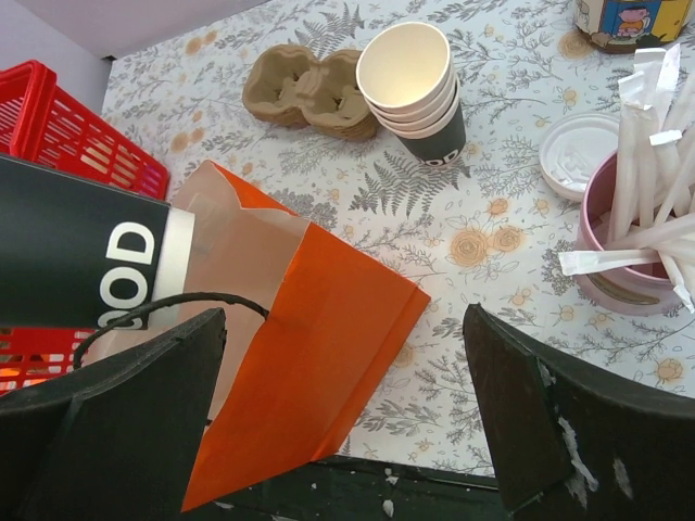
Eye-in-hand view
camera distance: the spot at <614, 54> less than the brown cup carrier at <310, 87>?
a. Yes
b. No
a
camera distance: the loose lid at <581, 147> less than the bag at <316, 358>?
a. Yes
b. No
b
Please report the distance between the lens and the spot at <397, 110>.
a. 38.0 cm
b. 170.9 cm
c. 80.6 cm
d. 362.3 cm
a
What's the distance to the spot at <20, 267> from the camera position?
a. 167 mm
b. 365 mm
a
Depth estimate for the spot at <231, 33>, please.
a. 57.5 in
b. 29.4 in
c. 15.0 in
b
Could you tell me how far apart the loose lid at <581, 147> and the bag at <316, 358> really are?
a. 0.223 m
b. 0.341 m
b
